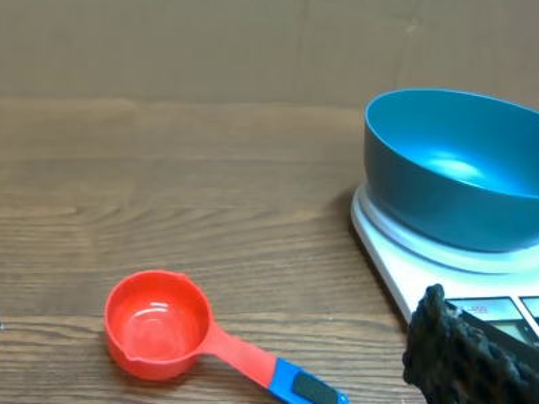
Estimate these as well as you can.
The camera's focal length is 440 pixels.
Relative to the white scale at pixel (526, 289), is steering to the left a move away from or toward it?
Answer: away from
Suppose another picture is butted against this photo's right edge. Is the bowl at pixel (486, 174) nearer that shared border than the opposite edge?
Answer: yes
